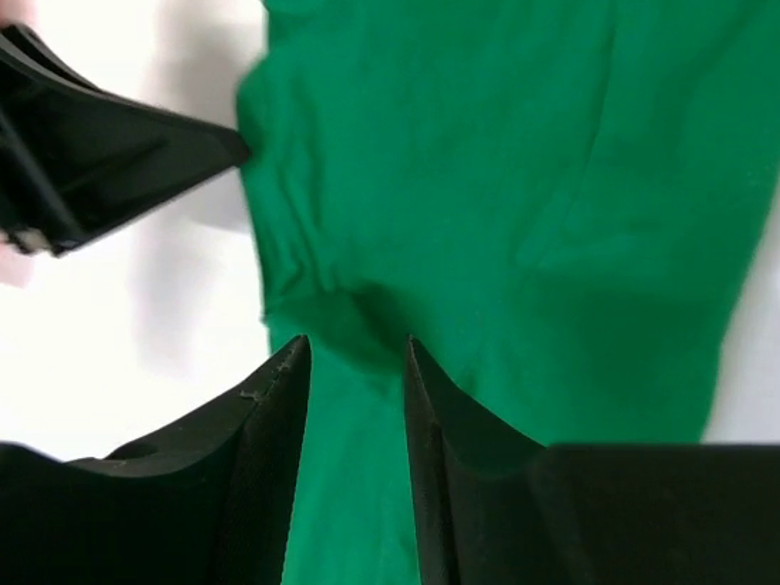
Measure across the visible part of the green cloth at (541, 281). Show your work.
Actual size: about 20.2 cm
Edges: (264, 281), (742, 281)
Size in pixels = 742 - 264 = 478 px
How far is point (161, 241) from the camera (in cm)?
34.1
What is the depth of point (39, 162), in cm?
21.9
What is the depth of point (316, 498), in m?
0.287
